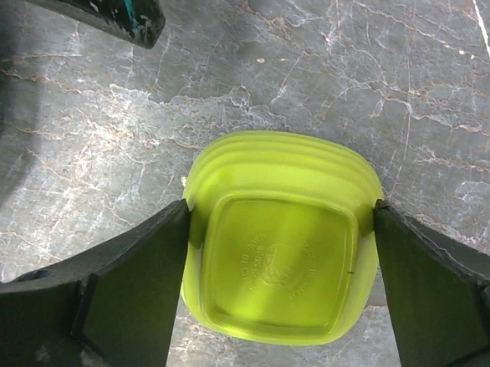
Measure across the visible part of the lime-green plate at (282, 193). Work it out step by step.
Real size ≈ 8.5 cm
Edges: (273, 342), (286, 133)
Size in pixels = √((286 - 273)² + (342 - 133)²) = 209 px
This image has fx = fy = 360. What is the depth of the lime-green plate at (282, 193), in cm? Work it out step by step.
Depth = focal length × real size / size in pixels = 360 × 8.5 / 209 = 14.6 cm
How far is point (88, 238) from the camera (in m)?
0.18
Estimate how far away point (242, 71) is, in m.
0.19
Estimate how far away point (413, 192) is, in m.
0.20
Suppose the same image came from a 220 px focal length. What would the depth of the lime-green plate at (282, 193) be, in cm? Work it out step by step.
Depth = focal length × real size / size in pixels = 220 × 8.5 / 209 = 8.9 cm
